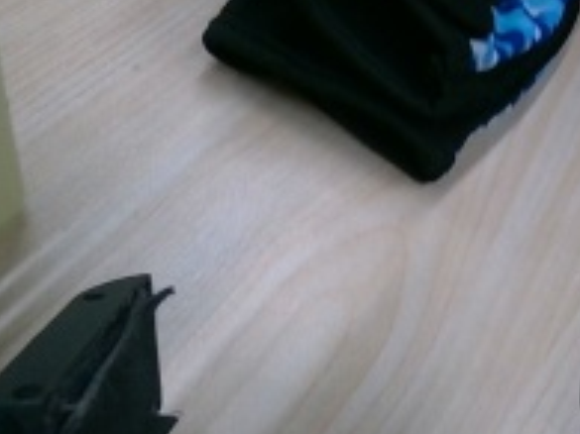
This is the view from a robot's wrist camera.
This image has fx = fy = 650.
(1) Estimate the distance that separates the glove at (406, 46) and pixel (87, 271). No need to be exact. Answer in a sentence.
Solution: I'd say 4 in.
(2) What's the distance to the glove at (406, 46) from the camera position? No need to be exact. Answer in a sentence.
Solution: It's about 6 in away.
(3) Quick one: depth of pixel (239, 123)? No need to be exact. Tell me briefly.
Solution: Depth: 6 in.
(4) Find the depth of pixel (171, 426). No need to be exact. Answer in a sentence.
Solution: It's roughly 5 in from the lens.
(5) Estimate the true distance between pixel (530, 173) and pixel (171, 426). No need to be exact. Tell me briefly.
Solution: Estimated: 5 in.
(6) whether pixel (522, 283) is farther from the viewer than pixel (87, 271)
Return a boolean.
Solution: true
